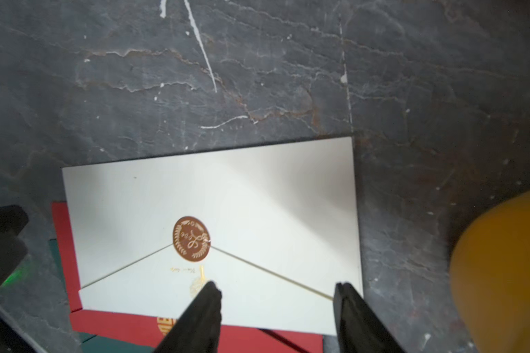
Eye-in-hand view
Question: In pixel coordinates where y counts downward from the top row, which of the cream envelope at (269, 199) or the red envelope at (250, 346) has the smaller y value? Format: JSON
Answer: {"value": "the cream envelope"}

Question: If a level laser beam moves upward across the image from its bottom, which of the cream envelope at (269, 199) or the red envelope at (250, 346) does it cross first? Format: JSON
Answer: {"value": "the red envelope"}

